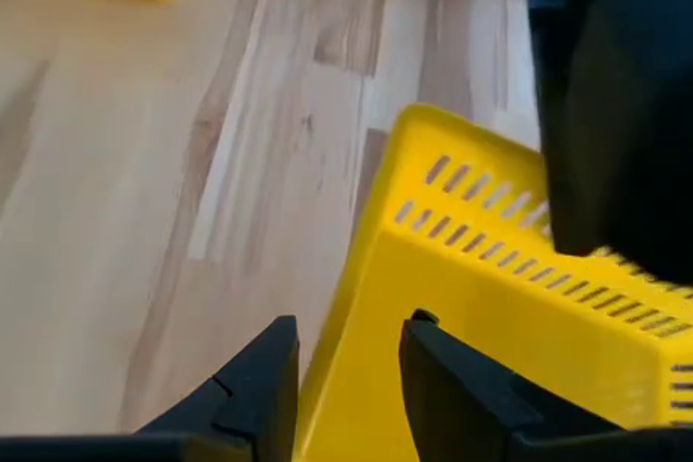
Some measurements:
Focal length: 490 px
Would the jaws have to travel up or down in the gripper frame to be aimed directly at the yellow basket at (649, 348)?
down
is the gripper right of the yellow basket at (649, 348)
no
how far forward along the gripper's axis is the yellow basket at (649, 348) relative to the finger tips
97 millimetres
